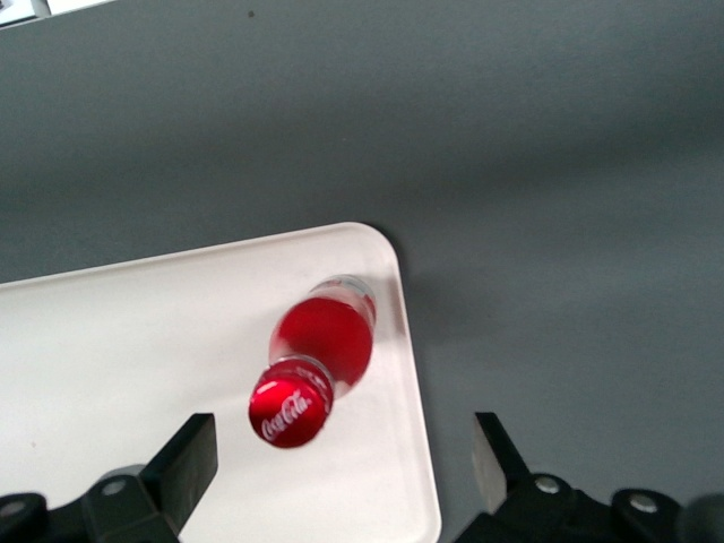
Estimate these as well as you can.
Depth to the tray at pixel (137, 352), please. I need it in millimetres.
The depth is 329 mm.
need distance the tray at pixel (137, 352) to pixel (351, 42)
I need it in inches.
They're about 10.9 in apart.
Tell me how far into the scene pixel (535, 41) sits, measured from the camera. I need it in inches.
The depth is 12.0 in.
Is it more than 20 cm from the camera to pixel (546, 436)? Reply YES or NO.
YES
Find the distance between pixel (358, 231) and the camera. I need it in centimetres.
It's about 31.6 cm away.
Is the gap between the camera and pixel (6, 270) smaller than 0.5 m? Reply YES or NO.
YES
